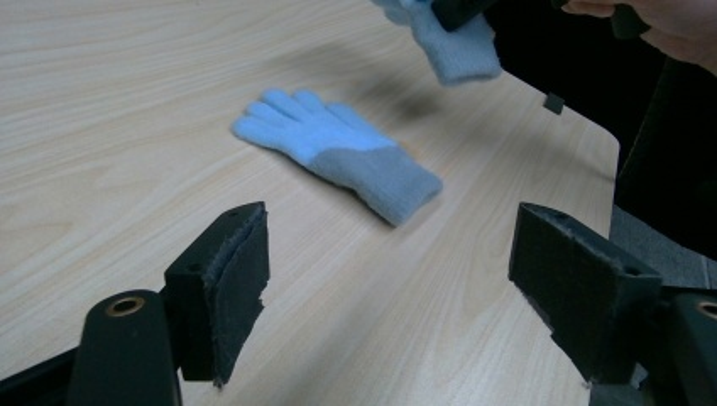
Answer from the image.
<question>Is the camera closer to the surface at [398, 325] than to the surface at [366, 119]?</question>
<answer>Yes</answer>
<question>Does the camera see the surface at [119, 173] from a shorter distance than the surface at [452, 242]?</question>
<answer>Yes</answer>
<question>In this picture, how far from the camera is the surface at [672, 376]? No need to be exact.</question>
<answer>6 cm</answer>
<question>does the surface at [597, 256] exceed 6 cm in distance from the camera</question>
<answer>Yes</answer>
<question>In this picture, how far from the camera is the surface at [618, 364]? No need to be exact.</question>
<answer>7 cm</answer>
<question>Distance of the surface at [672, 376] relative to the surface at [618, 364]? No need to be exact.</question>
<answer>1 cm</answer>
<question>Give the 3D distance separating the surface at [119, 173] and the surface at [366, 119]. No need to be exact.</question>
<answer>17 cm</answer>
